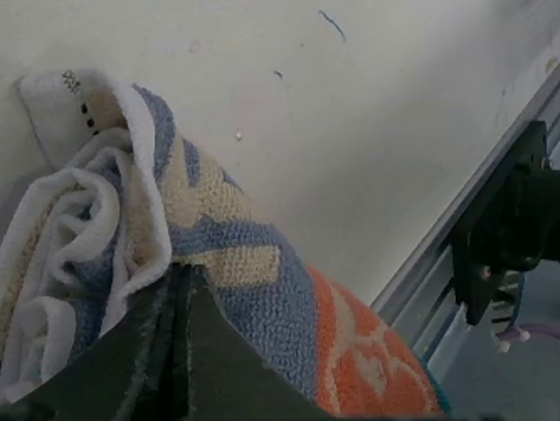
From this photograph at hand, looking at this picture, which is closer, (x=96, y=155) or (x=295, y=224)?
(x=96, y=155)

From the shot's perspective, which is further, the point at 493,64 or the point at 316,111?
the point at 493,64

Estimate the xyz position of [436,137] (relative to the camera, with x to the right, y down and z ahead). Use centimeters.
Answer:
(8.6, -4.1, 37.0)

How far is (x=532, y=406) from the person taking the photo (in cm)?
63.2

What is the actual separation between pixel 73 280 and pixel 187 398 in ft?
0.206

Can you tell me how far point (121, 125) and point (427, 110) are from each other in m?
0.238

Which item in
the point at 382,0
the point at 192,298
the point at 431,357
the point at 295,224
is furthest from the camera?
the point at 431,357

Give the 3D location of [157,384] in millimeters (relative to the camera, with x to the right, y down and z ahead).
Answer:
(-16, 22, 83)

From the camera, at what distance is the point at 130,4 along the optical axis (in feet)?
0.545

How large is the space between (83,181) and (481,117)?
0.351 metres

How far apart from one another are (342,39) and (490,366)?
1.033ft

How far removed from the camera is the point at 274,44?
225mm

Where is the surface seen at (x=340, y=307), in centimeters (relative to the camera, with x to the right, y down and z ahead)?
(1.5, 2.4, 16.6)

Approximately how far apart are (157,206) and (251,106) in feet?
0.324

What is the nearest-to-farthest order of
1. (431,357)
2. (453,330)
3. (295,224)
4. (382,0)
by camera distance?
(295,224) < (382,0) < (431,357) < (453,330)

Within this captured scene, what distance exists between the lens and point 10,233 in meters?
0.137

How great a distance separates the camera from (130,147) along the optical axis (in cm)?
14.3

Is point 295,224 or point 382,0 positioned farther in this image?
point 382,0

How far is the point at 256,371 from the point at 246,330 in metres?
0.054

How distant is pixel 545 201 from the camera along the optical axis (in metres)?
0.443

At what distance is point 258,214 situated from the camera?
152 millimetres

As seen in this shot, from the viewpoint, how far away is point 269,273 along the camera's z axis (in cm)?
14.8

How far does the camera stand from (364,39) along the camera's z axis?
0.925 feet
